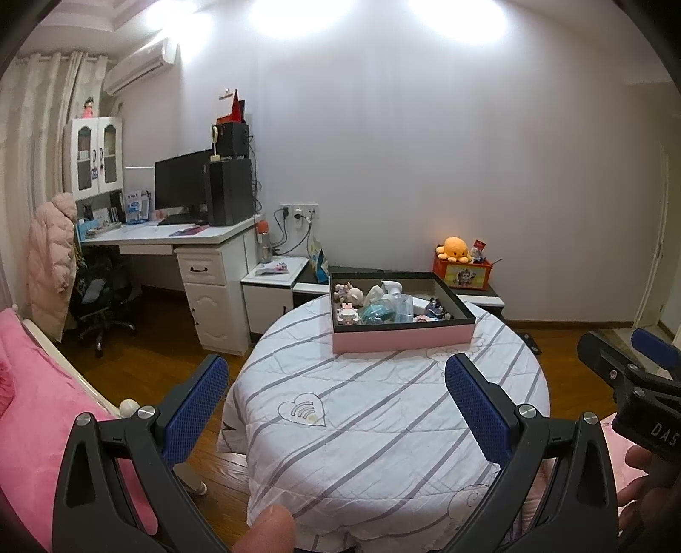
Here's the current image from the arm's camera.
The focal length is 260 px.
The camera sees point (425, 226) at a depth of 1507 mm.
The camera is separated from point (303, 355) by 447 mm.
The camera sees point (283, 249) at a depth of 1691 mm.
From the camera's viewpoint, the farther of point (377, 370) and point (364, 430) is point (377, 370).
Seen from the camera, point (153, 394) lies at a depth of 1077 mm.
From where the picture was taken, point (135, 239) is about 1209 mm away.
